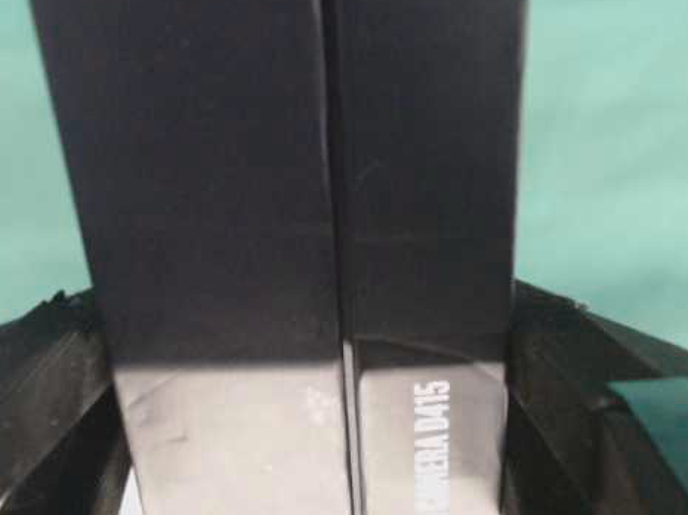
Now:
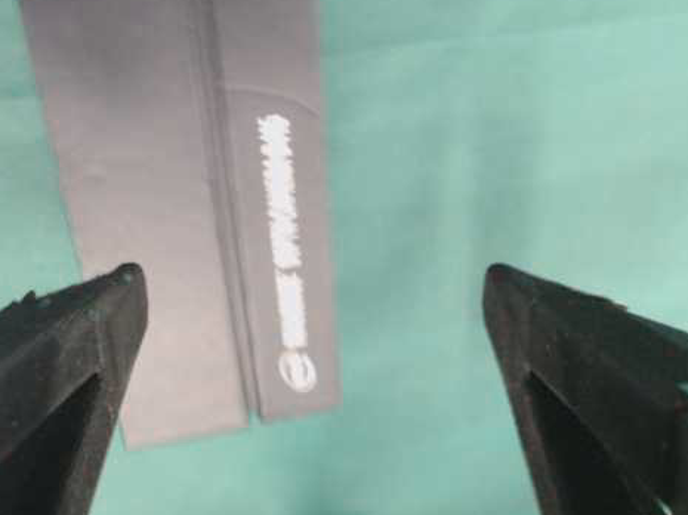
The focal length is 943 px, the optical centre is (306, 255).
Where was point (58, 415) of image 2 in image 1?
on the gripper
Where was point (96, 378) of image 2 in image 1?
on the gripper
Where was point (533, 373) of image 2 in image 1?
on the gripper
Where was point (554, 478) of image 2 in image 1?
on the gripper
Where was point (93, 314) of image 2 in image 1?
on the gripper
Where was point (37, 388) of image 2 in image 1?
on the gripper
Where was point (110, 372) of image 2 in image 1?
on the gripper
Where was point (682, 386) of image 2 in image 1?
on the gripper
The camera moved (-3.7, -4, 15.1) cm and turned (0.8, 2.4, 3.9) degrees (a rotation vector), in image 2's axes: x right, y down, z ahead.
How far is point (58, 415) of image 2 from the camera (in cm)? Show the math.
Same point in image 1: it moves with the camera, so can't triangulate
Depth by eye ≈ 14.1 cm
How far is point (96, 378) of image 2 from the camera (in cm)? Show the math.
Same point in image 1: it moves with the camera, so can't triangulate
Depth by eye ≈ 14.4 cm
